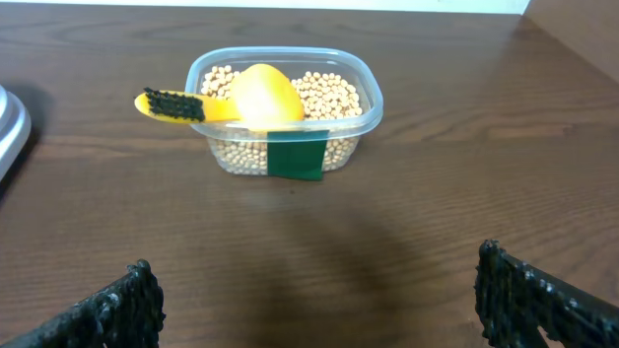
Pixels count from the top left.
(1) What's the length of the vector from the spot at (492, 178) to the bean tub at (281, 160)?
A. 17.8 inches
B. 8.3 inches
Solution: B
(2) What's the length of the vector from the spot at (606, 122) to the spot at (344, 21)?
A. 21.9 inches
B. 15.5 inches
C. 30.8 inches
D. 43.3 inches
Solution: B
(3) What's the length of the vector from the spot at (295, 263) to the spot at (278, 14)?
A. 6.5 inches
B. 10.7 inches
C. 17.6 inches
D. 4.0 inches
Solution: C
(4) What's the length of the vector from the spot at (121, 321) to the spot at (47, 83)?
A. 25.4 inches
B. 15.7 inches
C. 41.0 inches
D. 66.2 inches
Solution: B
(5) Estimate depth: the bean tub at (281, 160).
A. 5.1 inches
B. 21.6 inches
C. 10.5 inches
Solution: C
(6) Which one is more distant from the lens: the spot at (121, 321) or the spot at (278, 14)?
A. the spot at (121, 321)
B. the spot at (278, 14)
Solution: B
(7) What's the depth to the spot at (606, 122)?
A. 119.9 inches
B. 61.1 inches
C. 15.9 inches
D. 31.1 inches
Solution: C
